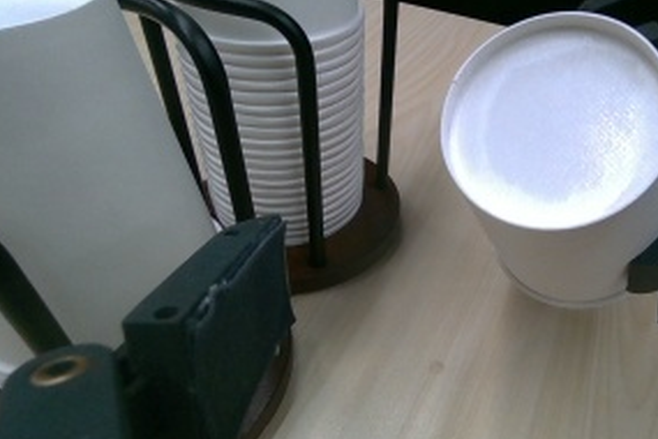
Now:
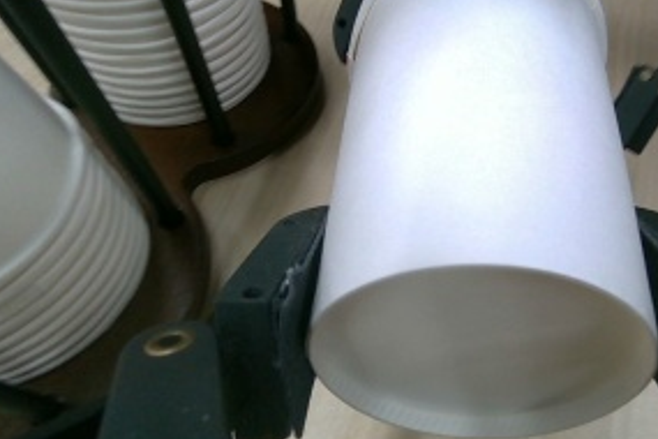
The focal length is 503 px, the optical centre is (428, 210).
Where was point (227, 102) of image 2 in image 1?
[327, 231]
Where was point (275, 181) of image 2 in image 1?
[353, 302]
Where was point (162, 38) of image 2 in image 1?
[292, 178]
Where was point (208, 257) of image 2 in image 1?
[291, 359]
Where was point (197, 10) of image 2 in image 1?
[321, 161]
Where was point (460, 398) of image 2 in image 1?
out of view
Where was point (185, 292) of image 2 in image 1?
[270, 385]
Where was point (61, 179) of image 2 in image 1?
hidden
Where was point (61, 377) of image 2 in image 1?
out of view
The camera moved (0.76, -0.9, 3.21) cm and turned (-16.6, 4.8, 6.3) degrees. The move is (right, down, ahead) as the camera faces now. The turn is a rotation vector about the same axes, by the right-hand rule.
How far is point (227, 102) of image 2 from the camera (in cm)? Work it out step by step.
Match in image 1: (327, 231)
Lens distortion: small
With the camera's turn undone = (327, 231) rotated by (16.6, -4.8, -6.3) degrees = (273, 96)
Shift in x = 273 - 227 = 46 px
Pixels from centre = 273 - 428 = -155 px
Depth = (focal length * move right - pixels from centre * move ahead) / shift = (503 * 0.76 - (-155) * 3.21) / 46 = (382.28 - (-497.55)) / 46 = 879.83 / 46 = 19.1 cm
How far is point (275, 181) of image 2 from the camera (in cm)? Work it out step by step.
Match in image 1: (353, 302)
Lens distortion: small
With the camera's turn undone = (353, 302) rotated by (16.6, -4.8, -6.3) degrees = (313, 166)
Shift in x = 313 - 275 = 38 px
Pixels from centre = 313 - 428 = -115 px
Depth = (focal length * move right - pixels from centre * move ahead) / shift = (503 * 0.76 - (-115) * 3.21) / 38 = (382.28 - (-369.15)) / 38 = 751.43 / 38 = 19.8 cm
